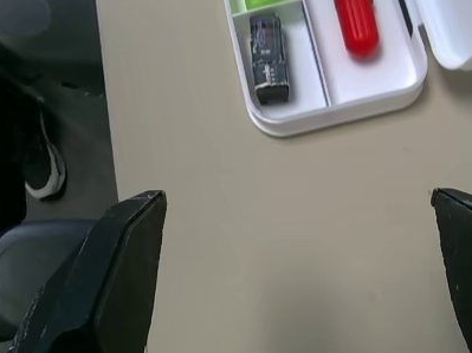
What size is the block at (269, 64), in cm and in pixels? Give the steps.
Real size ≈ 4.6 cm
Opposite edges: (263, 13), (274, 102)
Apparent size = √((274 − 263)² + (102 − 13)²) = 90 px
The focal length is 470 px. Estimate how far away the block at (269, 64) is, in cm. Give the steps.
Distance from the camera = focal length × real size ÷ apparent size = 470 × 4.6 ÷ 90 = 24.0 cm
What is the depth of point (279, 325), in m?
0.206
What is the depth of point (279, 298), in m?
0.209
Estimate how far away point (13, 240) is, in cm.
36.1
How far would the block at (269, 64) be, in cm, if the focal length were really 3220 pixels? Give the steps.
Distance from the camera = focal length × real size ÷ apparent size = 3220 × 4.6 ÷ 90 = 164.6 cm
